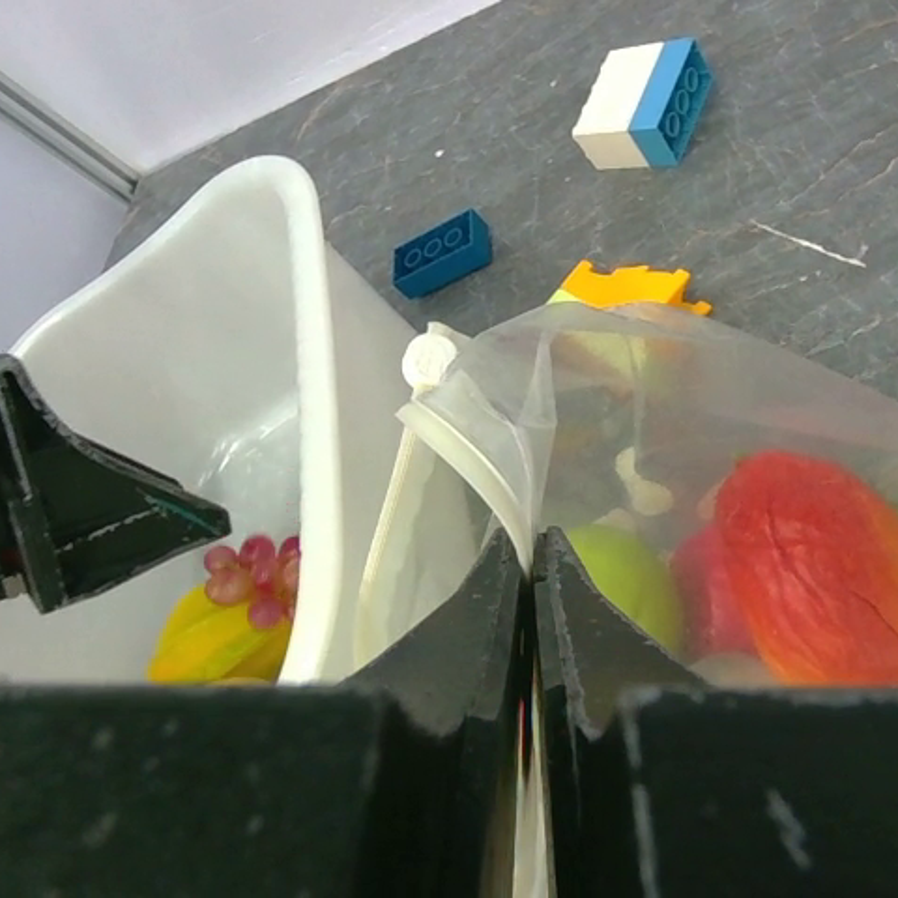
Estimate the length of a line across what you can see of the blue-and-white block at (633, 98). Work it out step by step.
Actual size: about 6.5 cm
Edge pixels: (596, 82), (695, 126)
Apparent size = sqrt((695 - 596)^2 + (126 - 82)^2) = 108 px
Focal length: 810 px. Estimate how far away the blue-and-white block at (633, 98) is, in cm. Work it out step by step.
Distance = focal length * actual size / apparent size = 810 * 6.5 / 108 = 48.8 cm
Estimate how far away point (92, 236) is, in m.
0.92
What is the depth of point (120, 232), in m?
0.88
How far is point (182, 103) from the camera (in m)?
0.83
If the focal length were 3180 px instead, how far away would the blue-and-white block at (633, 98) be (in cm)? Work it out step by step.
Distance = focal length * actual size / apparent size = 3180 * 6.5 / 108 = 191.4 cm
